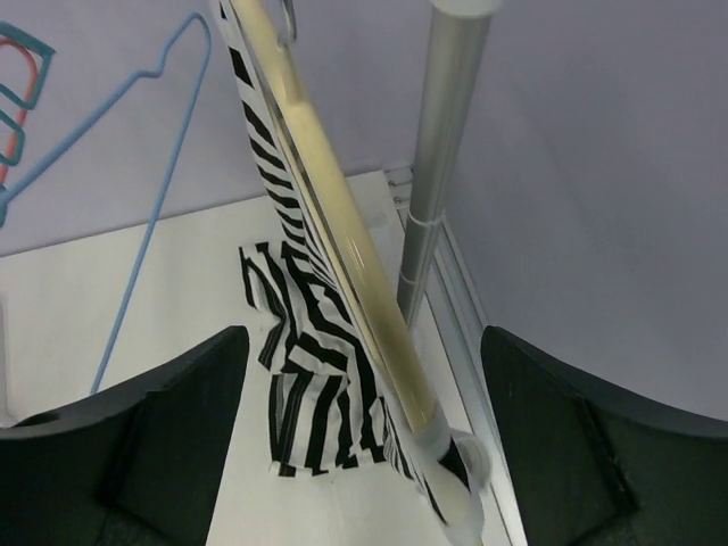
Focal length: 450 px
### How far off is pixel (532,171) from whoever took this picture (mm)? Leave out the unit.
423

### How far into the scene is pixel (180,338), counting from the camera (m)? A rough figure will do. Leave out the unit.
0.59

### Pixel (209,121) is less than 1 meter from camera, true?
Yep

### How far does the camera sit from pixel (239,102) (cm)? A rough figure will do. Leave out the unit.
51

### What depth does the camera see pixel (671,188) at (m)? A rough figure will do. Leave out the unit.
0.27

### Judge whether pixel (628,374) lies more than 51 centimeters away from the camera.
Nope

